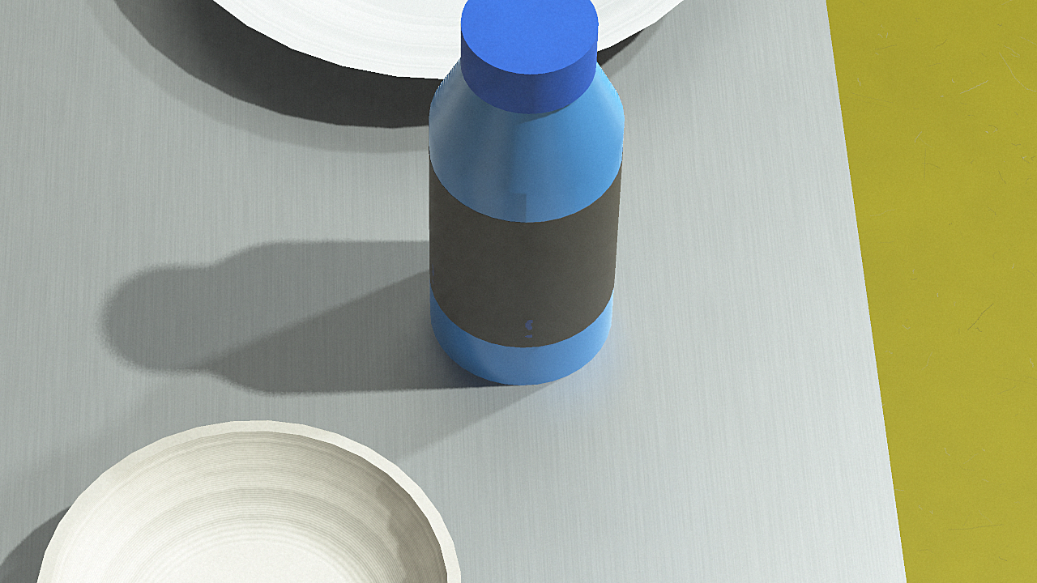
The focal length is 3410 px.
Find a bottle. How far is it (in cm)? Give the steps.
Location: (524, 193)
Endpoints: (429, 192), (620, 192)
Size in the image = 620 − 429 = 191 px
Actual size ≈ 4.3 cm
Distance = focal length × actual size ÷ size in the image = 3410 × 4.3 ÷ 191 = 76.8 cm
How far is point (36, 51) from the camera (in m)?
0.87
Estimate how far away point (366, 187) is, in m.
0.85
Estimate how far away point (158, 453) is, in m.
0.77
